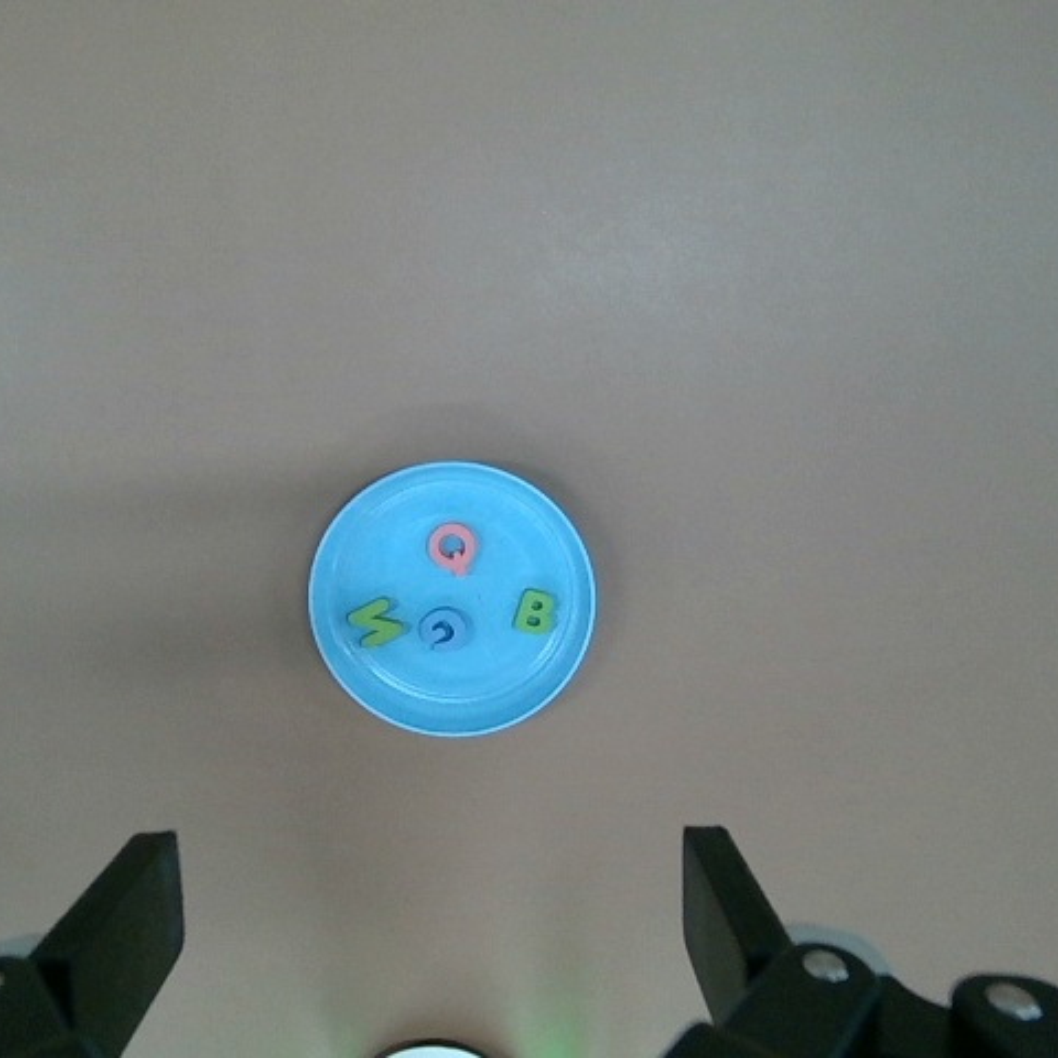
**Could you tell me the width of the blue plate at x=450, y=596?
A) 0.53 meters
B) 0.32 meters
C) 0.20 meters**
C) 0.20 meters

